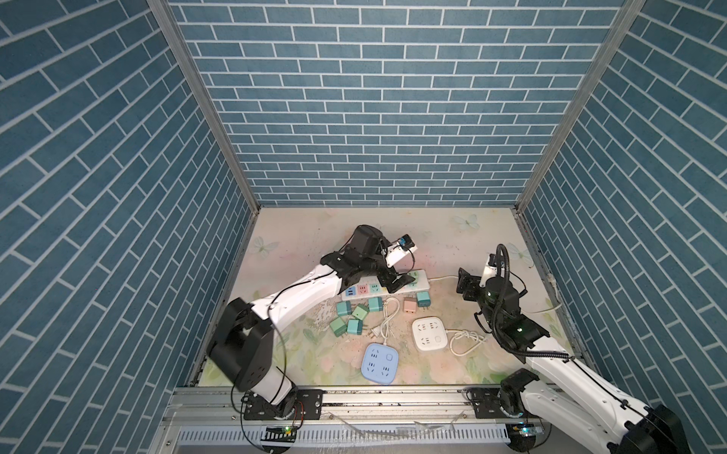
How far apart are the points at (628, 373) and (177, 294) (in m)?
1.249
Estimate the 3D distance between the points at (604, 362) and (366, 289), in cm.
74.3
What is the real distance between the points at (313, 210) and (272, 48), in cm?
61.3
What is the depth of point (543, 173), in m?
1.119
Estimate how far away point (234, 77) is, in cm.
85.8
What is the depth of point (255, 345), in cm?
42.5
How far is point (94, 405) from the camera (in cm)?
55.1
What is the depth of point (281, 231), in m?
1.151
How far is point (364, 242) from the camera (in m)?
0.636
